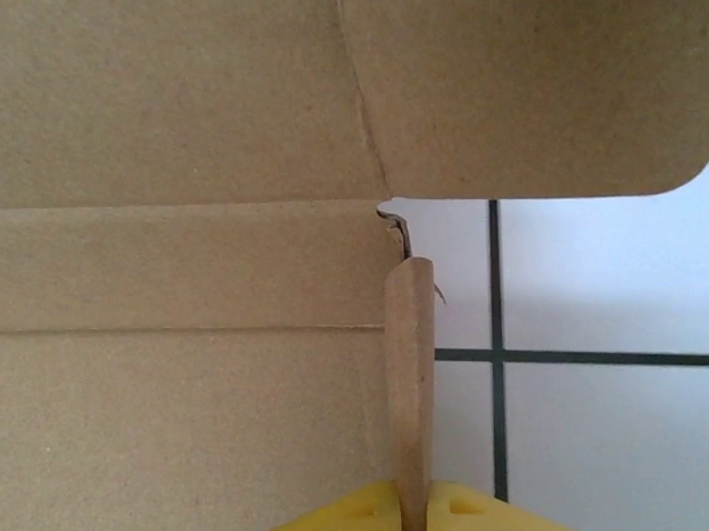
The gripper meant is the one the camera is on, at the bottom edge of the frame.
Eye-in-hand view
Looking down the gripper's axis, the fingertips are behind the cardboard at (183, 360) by 0.07 m.
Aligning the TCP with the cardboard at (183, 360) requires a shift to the left.
